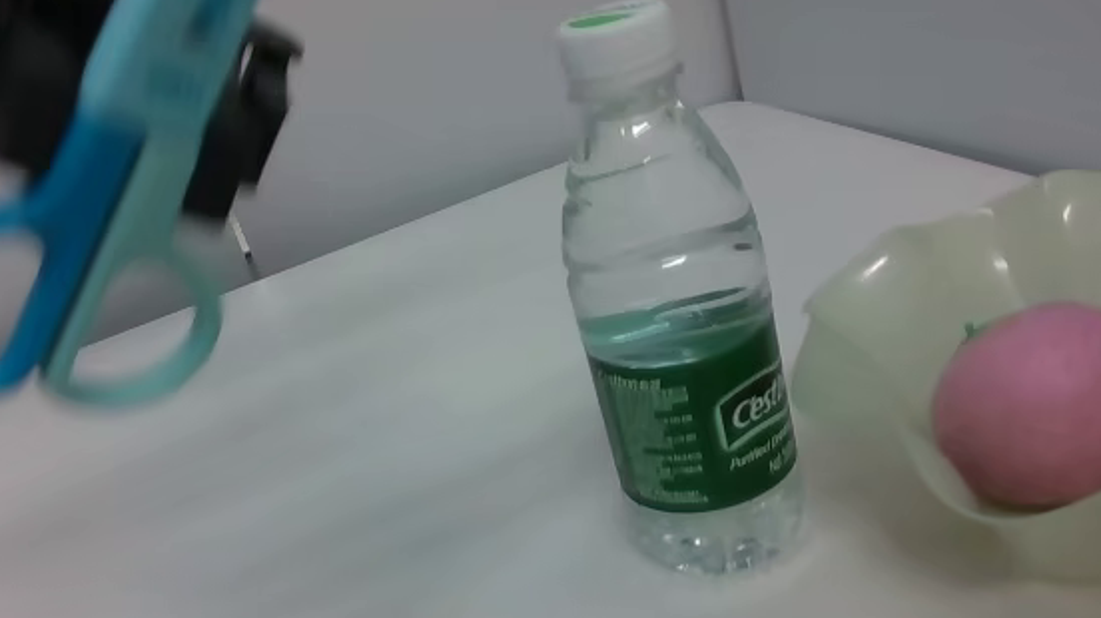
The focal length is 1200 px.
| the bottle at (x=663, y=244) width (real) | 5.8 centimetres |
| depth of the bottle at (x=663, y=244) | 34.1 centimetres |
